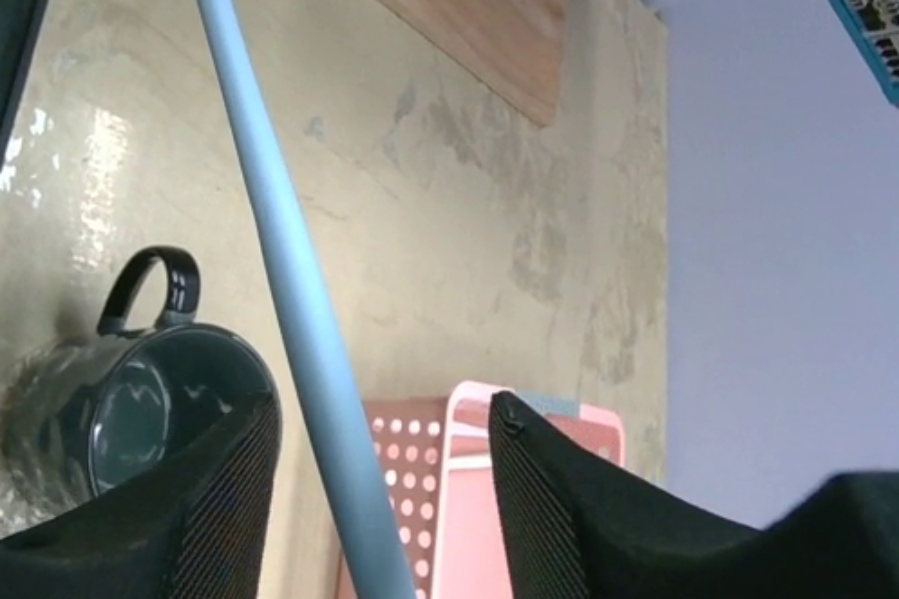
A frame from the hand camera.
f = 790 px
- Would a 0.3 m advance of the TCP along its approach vector fall short of the pink basket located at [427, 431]?
A. No B. Yes
- A.
- How far should the hand move laterally to line up with the pink basket?
A. right 0.02 m B. left 0.02 m
- A.
